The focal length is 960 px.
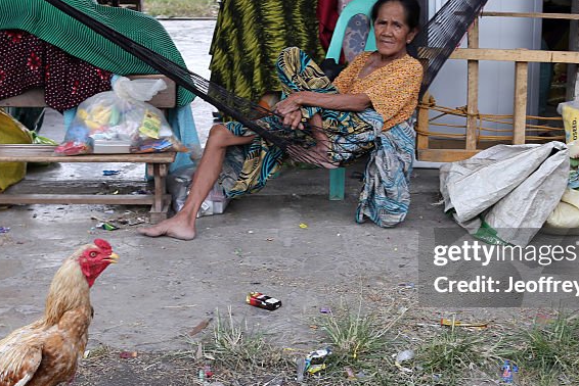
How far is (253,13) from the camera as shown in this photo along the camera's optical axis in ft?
16.1

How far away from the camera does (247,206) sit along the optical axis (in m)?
4.70

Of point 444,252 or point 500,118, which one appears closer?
point 444,252

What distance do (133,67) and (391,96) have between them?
1.27 metres

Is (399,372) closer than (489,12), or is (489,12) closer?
(399,372)

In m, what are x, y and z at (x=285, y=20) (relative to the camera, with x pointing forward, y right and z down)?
(4.94, -0.02, -0.89)

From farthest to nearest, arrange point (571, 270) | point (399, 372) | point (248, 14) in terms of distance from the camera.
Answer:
1. point (248, 14)
2. point (571, 270)
3. point (399, 372)

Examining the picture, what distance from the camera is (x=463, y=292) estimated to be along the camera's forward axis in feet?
12.0

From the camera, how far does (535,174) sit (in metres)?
4.06

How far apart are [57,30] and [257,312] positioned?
1.87 meters

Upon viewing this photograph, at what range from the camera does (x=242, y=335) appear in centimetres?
321

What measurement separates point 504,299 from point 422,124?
1548 millimetres

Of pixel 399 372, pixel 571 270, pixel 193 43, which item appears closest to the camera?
pixel 399 372

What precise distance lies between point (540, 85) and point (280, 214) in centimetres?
206

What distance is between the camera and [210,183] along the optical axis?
14.2 feet

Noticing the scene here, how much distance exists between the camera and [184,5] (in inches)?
542

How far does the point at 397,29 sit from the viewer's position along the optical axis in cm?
413

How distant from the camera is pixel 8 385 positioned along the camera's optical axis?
2.34m

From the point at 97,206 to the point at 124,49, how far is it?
0.93 m

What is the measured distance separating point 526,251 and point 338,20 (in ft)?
5.30

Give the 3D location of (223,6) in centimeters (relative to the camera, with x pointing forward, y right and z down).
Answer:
(504, -35, -98)

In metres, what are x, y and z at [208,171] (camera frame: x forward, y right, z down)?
(4.34, -0.36, -0.10)

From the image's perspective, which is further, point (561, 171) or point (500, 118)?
point (500, 118)
